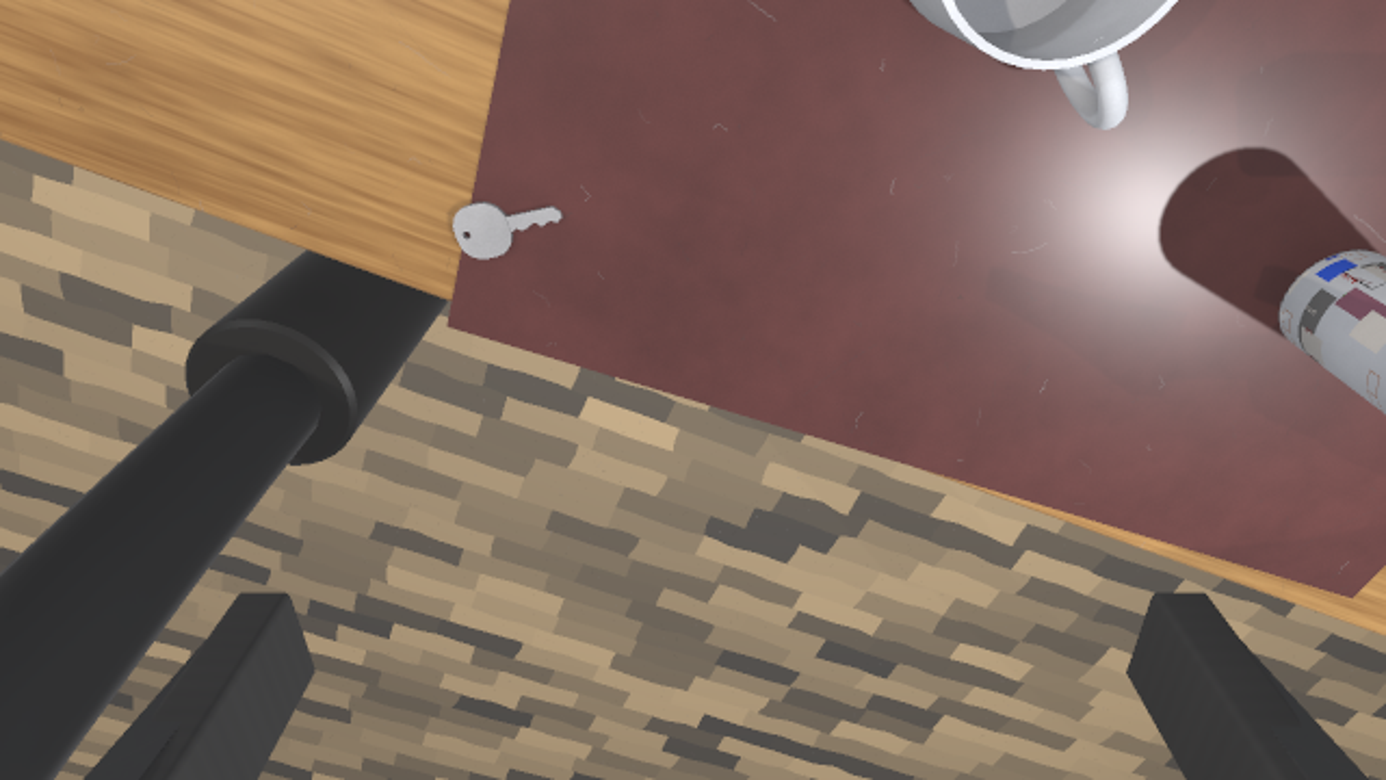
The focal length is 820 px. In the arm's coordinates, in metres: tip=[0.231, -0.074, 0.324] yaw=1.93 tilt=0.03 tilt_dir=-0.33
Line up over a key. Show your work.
Key: at (494, 228)
Spot straight below the gripper: (723, 106)
Error right in the image ~ -0.111 m
Error up in the image ~ -0.056 m
Image right, in the arm's axes = (cos(yaw), sin(yaw)) = (cos(1.93), sin(1.93)) = (-0.352, 0.936)
Image up, in the arm's axes = (-sin(yaw), cos(yaw)) = (-0.936, -0.352)
Move = error right * image right + error up * image up = -0.111 * (-0.352, 0.936) + (-0.056) * (-0.936, -0.352) = (0.091, -0.084) m
Goal = tip + move = (0.231, -0.074) + (0.091, -0.084) = (0.322, -0.158) m
Distance to move = sqrt(0.091**2 + (-0.084)**2) = 0.124 m
Already lined up (within 0.02 m)? 0.124 >= 0.02, so no
